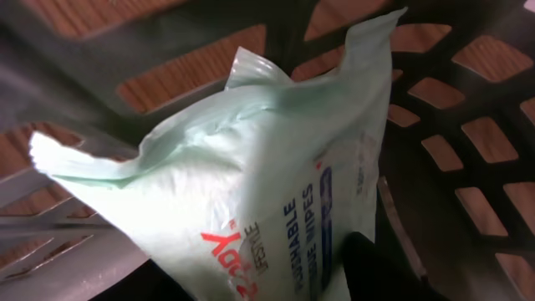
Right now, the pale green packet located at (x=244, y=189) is 39 millimetres from the gripper tips.
